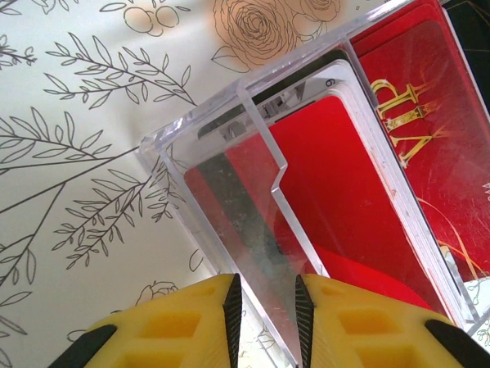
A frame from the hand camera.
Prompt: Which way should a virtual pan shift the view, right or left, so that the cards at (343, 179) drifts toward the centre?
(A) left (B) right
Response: B

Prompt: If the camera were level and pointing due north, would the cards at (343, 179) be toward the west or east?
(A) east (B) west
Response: A

